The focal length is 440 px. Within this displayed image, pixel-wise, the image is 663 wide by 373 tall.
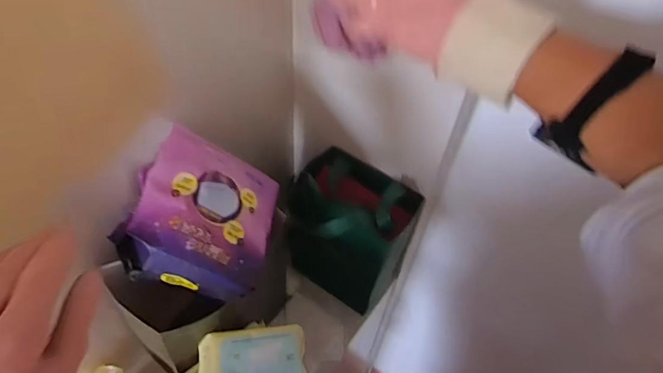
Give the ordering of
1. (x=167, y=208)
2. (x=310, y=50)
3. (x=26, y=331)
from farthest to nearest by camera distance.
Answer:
1. (x=310, y=50)
2. (x=167, y=208)
3. (x=26, y=331)

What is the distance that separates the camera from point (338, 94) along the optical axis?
0.608m

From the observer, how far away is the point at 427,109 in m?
0.530

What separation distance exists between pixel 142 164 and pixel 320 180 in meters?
0.249

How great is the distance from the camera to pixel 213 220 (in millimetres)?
465

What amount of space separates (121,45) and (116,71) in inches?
1.12

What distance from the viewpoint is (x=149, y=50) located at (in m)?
0.483

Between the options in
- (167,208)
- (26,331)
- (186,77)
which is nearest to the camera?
(26,331)

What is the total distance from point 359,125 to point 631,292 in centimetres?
41.0

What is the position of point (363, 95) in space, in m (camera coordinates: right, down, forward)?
(0.042, -0.120, 0.581)

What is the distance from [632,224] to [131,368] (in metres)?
0.688

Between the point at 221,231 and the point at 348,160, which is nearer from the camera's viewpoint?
the point at 221,231

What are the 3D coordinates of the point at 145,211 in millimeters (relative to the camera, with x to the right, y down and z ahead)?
(-190, 25, 449)

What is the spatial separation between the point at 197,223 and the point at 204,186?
4.2 centimetres

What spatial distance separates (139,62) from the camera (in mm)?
479

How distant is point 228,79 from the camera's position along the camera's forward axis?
1.768ft

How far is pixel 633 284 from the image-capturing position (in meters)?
0.266

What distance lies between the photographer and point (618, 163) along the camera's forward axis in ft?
1.098

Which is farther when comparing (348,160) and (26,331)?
(348,160)

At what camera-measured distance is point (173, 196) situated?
1.500 ft

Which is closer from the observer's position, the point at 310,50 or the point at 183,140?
the point at 183,140

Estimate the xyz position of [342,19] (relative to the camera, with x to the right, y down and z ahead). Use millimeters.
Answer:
(12, -187, 493)

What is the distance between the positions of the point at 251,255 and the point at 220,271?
42mm
